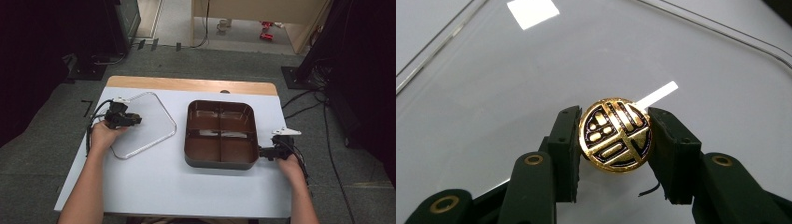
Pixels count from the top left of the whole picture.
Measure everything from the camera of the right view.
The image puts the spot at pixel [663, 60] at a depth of 15.7 centimetres.
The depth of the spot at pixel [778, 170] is 13.4 centimetres.
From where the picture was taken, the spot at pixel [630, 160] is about 8.7 centimetres away.
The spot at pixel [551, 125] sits 13.1 centimetres from the camera.
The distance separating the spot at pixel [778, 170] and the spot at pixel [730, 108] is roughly 4.7 centimetres.
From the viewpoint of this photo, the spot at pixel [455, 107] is 12.9 centimetres away.
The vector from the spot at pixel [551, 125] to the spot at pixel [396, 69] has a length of 10.4 centimetres.
